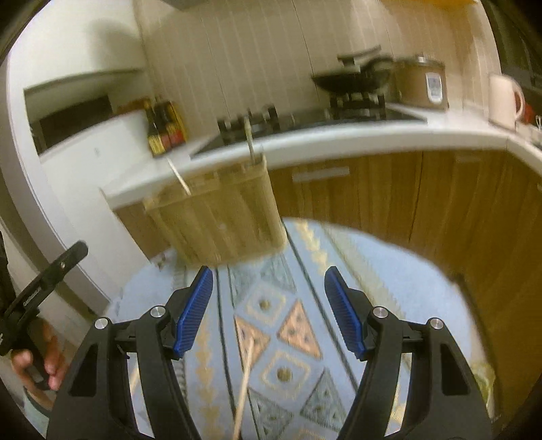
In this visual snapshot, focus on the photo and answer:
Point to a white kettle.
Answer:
(504, 98)

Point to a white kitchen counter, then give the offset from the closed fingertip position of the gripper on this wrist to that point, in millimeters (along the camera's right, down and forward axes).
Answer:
(338,142), offset (158, -215, 306)

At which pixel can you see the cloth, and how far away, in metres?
(389,270), 0.251 metres

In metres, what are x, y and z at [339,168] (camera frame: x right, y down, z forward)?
(0.174, -0.129, 0.485)

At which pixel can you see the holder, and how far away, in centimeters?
(220,216), 28.4 centimeters

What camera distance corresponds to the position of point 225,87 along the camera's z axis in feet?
2.833

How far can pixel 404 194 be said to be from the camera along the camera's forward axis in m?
0.519

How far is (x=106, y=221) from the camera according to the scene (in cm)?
56.4

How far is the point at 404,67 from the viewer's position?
569 millimetres

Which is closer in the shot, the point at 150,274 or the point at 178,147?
the point at 150,274

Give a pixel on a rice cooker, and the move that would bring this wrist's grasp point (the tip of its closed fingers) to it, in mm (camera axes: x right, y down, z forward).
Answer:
(423, 84), offset (642, -605, 419)

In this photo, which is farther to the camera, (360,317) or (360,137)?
(360,137)

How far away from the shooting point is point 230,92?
0.880 m

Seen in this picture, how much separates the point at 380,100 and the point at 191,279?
0.843 metres

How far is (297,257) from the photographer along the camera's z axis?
1.043 ft

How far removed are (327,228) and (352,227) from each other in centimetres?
28.9

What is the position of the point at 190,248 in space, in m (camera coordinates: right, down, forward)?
(-0.130, 0.046, 0.324)

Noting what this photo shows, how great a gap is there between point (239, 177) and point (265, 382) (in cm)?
24.6

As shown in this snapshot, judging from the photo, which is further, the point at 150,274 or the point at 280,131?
the point at 280,131

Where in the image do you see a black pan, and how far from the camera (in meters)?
[352,81], 0.521 meters

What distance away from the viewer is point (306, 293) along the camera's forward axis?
264 mm

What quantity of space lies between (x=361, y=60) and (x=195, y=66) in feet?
2.559

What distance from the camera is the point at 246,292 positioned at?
29.0cm
